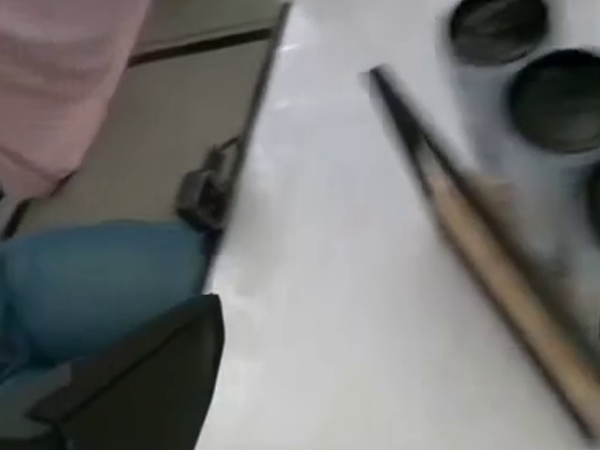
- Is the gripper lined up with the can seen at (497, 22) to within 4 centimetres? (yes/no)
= No.
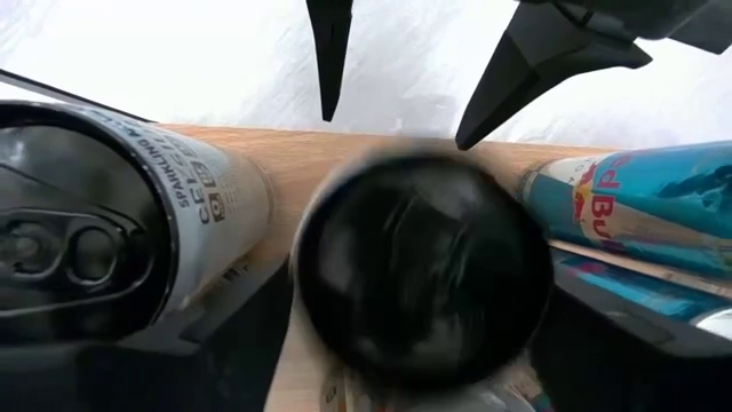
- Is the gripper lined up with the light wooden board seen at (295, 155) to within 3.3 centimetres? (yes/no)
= No.
